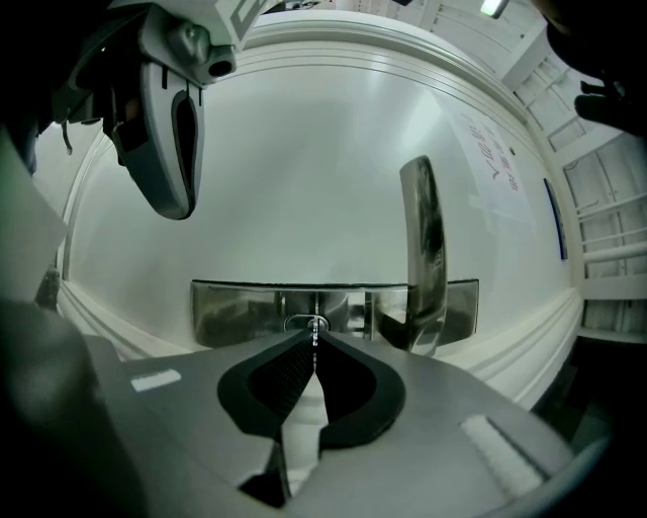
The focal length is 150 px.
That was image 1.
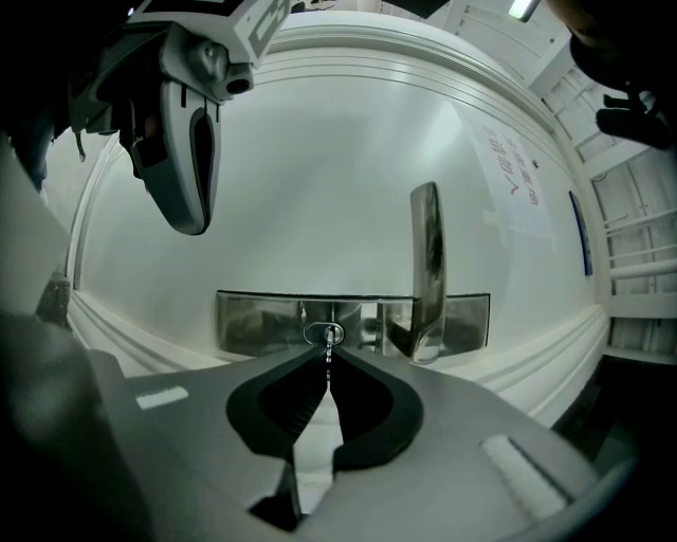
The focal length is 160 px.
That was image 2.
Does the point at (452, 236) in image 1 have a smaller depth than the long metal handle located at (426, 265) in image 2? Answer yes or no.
No
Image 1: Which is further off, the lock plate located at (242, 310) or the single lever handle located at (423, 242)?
The lock plate
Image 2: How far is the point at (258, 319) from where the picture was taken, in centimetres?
About 15.4 cm
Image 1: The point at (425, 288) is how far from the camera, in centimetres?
About 8.2 cm
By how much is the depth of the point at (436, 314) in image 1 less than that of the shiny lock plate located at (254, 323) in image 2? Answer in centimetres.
7.8 cm
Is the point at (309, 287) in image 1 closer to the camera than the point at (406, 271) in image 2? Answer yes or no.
Yes
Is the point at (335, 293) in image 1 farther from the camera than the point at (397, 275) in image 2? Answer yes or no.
No
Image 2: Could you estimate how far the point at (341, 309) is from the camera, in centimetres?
About 15.4 cm
